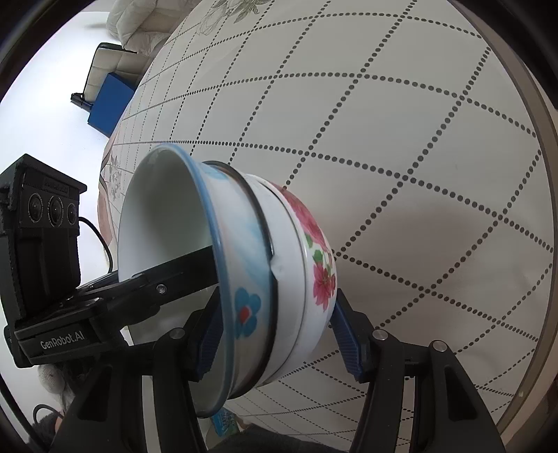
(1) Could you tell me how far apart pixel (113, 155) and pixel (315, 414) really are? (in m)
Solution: 0.611
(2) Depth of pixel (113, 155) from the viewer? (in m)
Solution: 0.378
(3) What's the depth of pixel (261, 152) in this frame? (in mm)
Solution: 133
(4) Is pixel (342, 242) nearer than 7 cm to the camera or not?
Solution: Nope
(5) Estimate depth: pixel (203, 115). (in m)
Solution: 0.159
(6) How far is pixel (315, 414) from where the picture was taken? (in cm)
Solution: 16.4
